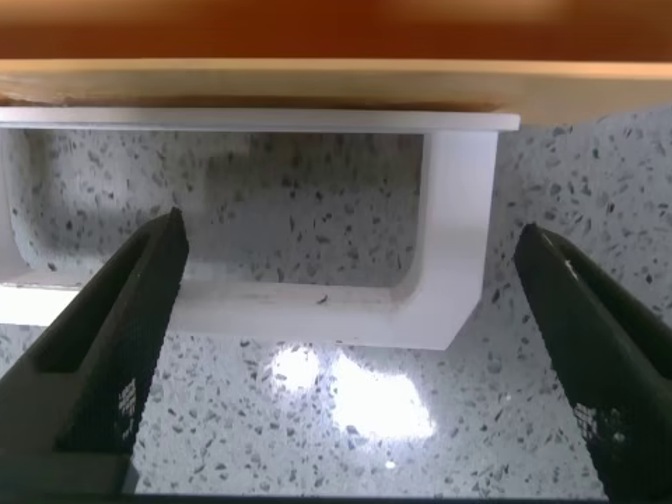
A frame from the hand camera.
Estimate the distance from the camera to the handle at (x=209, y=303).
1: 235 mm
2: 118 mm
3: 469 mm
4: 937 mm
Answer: 2
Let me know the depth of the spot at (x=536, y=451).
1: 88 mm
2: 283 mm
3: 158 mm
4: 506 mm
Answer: 3
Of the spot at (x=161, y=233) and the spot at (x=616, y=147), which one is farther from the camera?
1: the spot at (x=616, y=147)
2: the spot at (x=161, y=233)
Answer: 1
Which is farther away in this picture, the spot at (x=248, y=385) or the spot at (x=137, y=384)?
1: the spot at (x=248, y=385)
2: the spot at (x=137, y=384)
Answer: 1
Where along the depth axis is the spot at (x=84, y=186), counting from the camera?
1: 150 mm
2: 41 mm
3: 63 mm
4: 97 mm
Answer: 1
